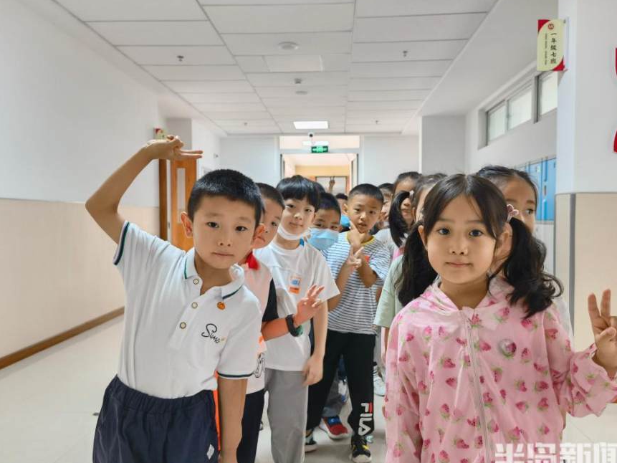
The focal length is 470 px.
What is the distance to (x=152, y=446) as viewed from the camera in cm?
100

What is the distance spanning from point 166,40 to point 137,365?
4.06 meters

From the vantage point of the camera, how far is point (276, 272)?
1.77 metres

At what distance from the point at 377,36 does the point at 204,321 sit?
155 inches

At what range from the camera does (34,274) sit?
3818mm

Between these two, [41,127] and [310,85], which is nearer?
[41,127]

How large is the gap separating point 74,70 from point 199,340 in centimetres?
427

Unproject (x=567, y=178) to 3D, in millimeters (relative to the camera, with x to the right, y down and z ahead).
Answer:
(1628, -335, 2942)

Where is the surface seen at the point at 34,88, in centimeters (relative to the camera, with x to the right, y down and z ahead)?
(-222, -116, 380)

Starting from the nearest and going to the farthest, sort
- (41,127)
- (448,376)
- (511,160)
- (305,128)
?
(448,376)
(41,127)
(511,160)
(305,128)

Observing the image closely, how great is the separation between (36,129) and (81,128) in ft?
2.45

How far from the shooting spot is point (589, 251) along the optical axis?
2.86m

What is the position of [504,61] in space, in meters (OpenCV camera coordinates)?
(2.05, -1.78, 4.92)

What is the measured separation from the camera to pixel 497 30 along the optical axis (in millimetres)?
4090

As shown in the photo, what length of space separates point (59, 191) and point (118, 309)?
1.72 m

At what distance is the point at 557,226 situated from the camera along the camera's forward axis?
10.1 ft

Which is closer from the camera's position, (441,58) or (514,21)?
(514,21)

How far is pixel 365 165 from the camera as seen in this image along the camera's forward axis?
9249mm

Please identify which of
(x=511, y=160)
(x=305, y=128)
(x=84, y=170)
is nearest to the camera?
(x=84, y=170)

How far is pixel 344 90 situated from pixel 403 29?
6.43ft

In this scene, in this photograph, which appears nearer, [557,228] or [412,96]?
[557,228]

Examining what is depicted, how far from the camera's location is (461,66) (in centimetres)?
509

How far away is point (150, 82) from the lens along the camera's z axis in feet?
18.9
